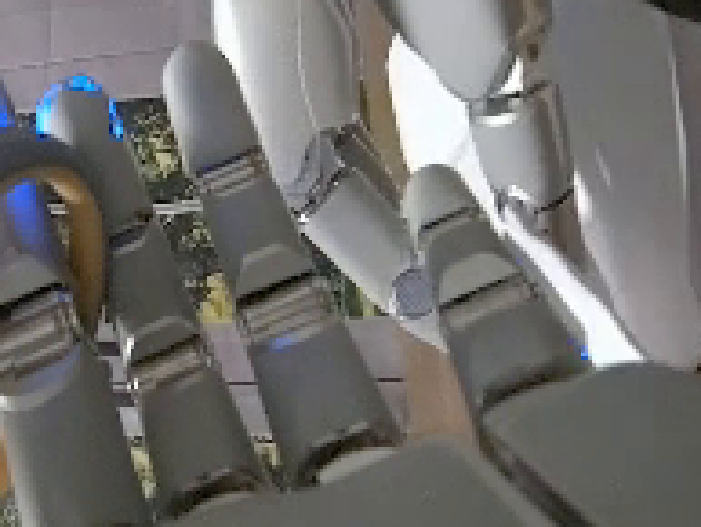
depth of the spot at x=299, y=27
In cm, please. 23.2cm
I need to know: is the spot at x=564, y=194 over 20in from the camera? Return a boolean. false
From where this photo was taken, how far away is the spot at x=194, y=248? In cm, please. 82.3cm
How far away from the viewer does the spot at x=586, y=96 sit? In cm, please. 33.6cm
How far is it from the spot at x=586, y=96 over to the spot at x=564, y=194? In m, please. 0.107m
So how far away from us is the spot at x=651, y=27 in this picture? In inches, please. 11.1in
